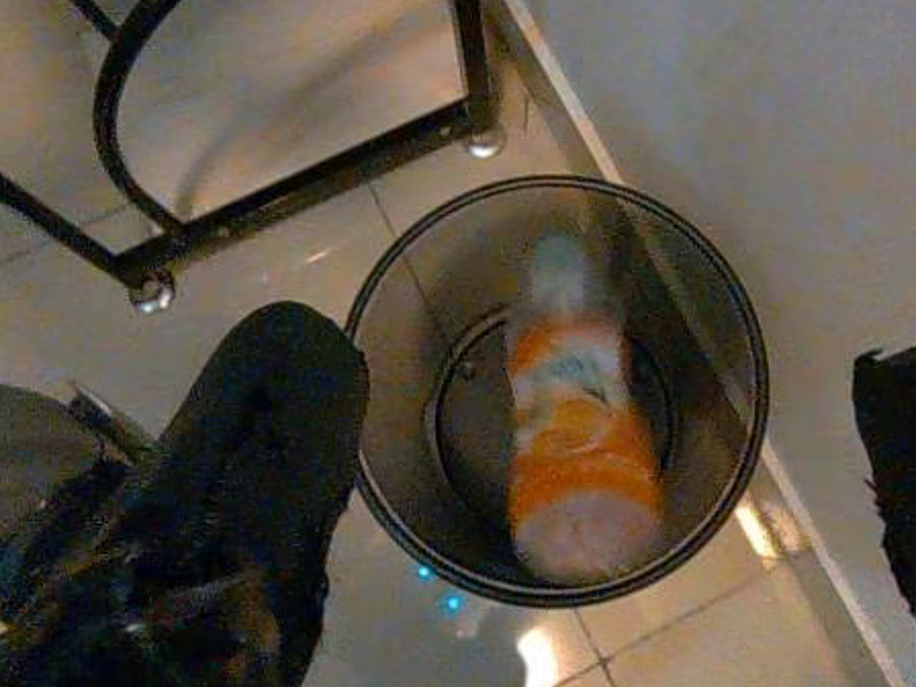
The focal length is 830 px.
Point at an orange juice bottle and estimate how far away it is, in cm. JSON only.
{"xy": [583, 485], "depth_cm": 49.7}
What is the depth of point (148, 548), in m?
0.06
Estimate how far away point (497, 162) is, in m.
0.79
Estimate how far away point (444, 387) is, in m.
0.71
